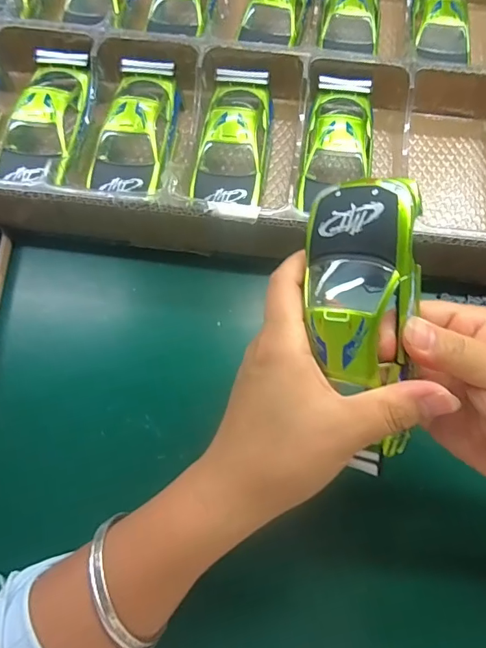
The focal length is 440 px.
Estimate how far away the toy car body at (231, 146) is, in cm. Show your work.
Edges: (245, 70), (223, 203)
Real span ~ 10.4 cm
Apparent span = sqrt((245 - 223)**2 + (203 - 70)**2) = 135 px
Distance from the camera = focal length * real span / apparent span = 440 * 10.4 / 135 = 33.9 cm
